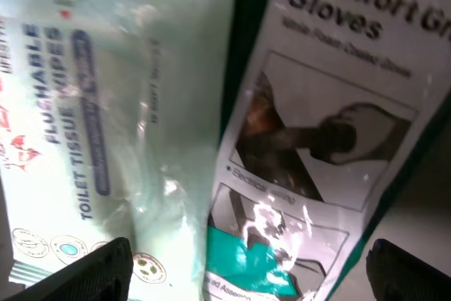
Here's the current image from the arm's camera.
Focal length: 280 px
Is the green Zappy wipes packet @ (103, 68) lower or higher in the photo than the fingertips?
higher
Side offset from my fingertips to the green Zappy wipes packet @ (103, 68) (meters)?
left 0.039 meters
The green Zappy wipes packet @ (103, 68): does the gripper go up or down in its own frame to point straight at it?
up
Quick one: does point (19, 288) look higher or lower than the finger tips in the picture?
lower
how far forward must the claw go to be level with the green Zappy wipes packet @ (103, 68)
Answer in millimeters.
8 millimeters
